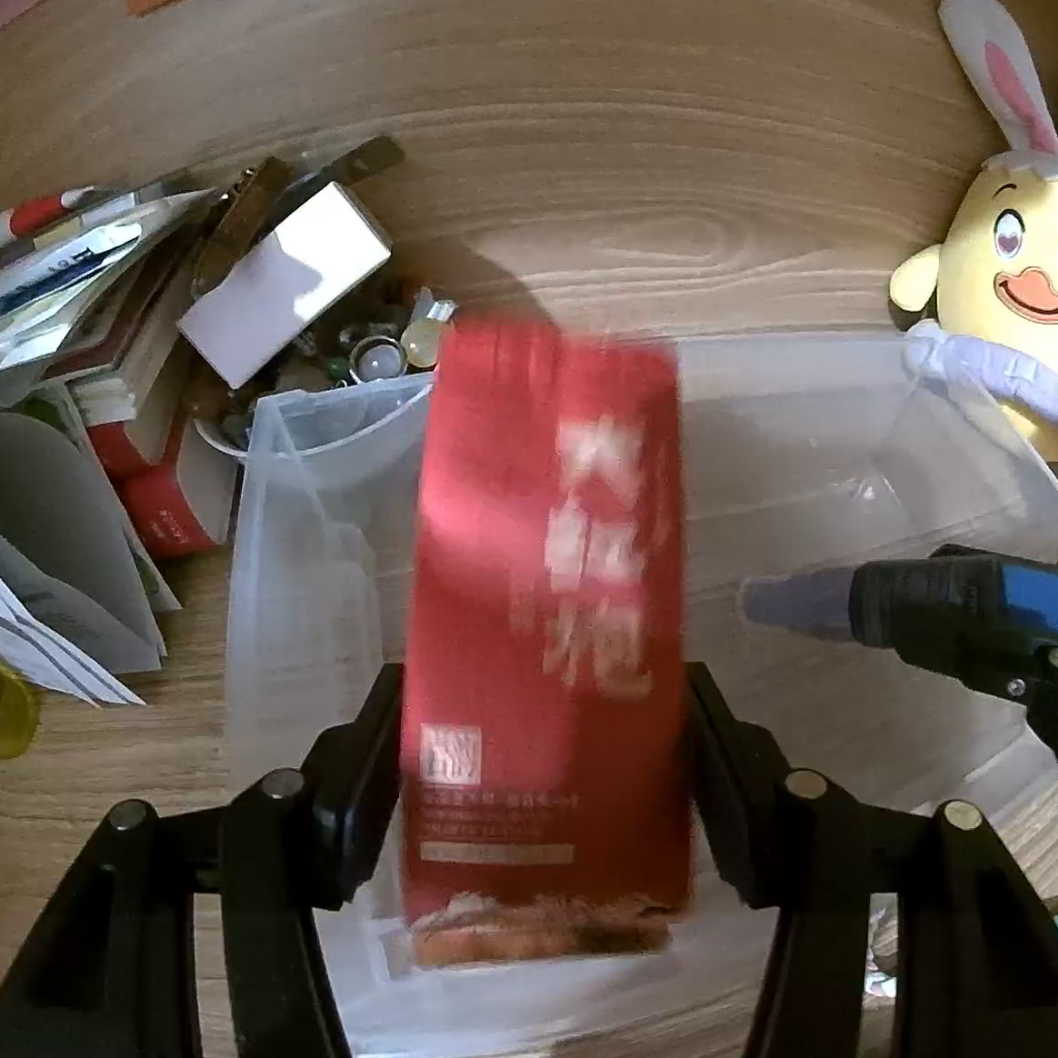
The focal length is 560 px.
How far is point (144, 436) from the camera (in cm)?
14.9
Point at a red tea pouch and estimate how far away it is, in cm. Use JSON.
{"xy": [543, 765], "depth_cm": 8.7}
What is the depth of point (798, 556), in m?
0.21
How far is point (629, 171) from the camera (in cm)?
21.6
